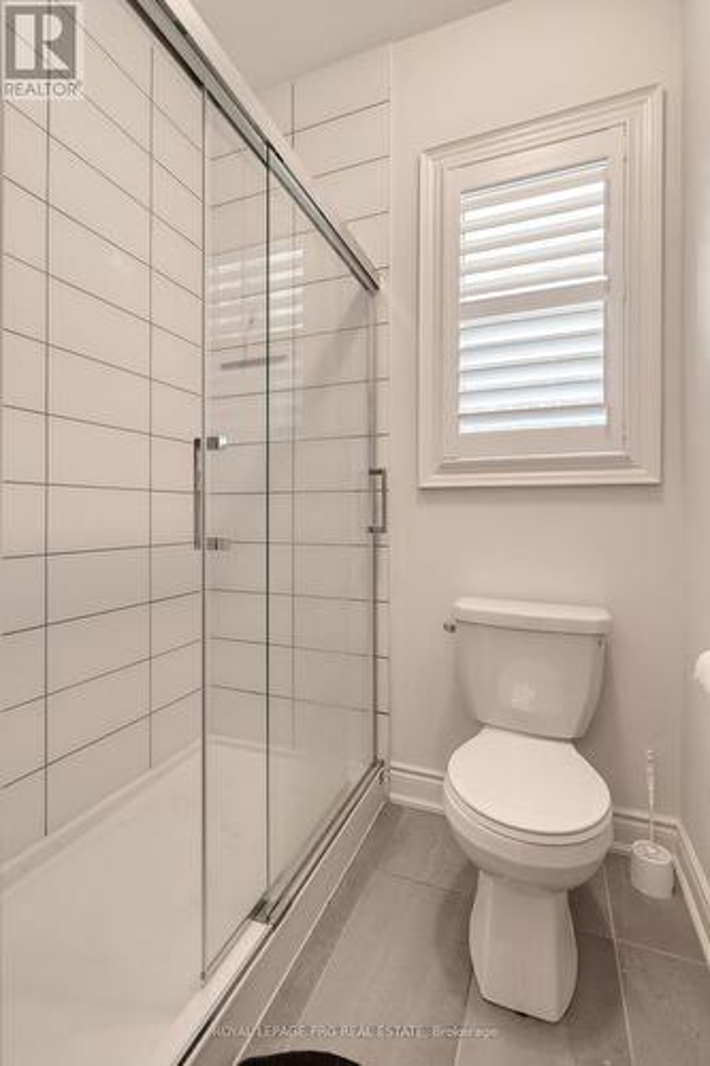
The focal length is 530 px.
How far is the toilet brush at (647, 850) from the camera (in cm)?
138.8
